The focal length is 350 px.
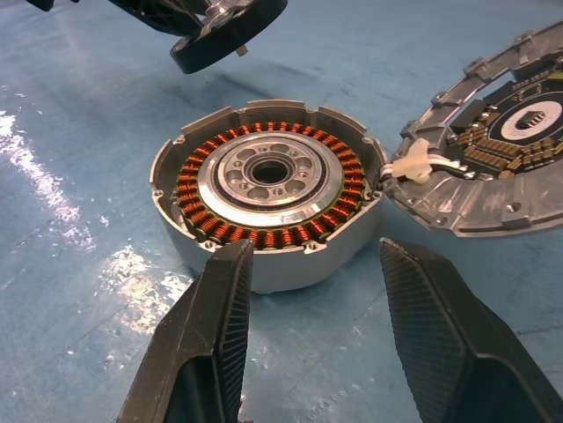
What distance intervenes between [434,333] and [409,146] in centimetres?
9.0

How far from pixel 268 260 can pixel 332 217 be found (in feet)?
0.108

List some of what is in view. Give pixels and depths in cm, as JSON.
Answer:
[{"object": "motor housing", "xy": [268, 207], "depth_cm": 13.6}, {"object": "lid", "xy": [493, 159], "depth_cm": 10.9}]

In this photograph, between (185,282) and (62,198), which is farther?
(62,198)

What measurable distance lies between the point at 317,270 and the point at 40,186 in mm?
169

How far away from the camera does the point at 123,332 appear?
133 mm

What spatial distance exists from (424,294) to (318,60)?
0.267 m

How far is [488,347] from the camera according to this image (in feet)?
0.198

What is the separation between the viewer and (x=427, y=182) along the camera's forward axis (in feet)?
0.388

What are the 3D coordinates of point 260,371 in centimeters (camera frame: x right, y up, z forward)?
(-0.6, -5.7, 12.3)

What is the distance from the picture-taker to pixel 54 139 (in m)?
0.228

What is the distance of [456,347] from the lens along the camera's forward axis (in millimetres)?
63

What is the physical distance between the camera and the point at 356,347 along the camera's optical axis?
125 millimetres

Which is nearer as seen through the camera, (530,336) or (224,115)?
(530,336)

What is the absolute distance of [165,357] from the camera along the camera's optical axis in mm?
61

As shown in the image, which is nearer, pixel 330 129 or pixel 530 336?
pixel 530 336

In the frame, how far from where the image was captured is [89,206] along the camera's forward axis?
0.600ft

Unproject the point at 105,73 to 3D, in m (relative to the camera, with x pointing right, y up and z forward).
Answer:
(-0.151, 0.121, 0.298)
